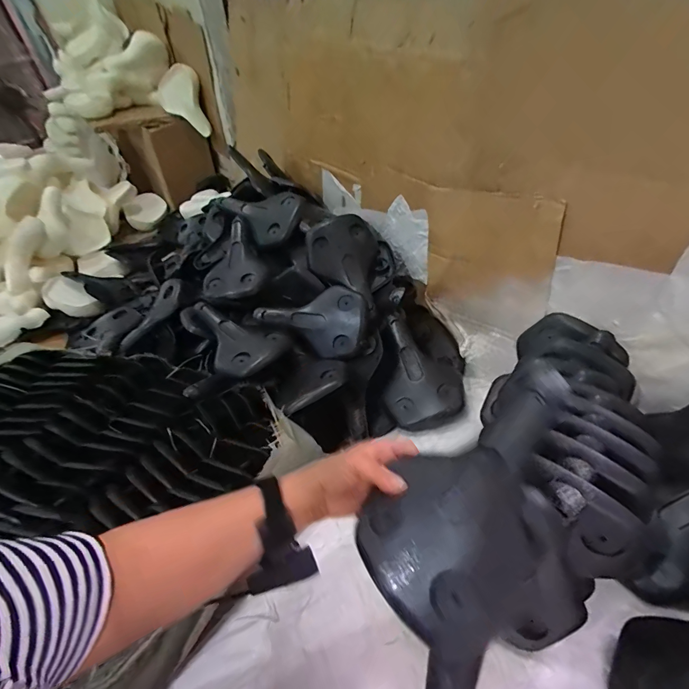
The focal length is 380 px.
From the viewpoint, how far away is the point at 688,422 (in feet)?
1.84

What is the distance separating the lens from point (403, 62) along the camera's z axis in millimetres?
756

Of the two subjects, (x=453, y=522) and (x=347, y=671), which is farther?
(x=347, y=671)

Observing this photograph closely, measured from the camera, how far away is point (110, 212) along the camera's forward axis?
1.62m

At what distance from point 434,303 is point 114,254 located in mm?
1245

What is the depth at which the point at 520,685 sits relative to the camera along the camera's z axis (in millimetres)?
452

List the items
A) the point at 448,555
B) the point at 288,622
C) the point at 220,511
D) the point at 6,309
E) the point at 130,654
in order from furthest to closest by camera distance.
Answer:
1. the point at 6,309
2. the point at 288,622
3. the point at 130,654
4. the point at 220,511
5. the point at 448,555

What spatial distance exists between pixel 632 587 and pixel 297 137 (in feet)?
3.96

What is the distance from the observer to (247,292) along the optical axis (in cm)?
92.1

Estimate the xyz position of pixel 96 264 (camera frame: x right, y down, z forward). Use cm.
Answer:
(-97.3, -31.3, 148.0)

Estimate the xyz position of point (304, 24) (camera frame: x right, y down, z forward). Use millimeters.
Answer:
(-114, -901, 1058)

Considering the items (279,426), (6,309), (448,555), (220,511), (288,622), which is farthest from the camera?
(6,309)

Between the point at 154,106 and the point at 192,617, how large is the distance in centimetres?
211.5

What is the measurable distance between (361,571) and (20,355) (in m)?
0.93

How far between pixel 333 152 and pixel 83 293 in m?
0.98

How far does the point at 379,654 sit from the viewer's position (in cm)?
50.2

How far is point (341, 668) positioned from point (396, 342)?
0.55m

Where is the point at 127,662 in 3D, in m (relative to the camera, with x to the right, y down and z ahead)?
(-0.268, 0.393, 0.464)

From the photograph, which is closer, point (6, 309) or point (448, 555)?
point (448, 555)

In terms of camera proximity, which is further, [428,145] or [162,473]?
[428,145]

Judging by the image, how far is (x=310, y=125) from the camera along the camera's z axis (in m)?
0.99

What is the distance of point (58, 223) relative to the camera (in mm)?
1484

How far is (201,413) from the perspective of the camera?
81.0cm
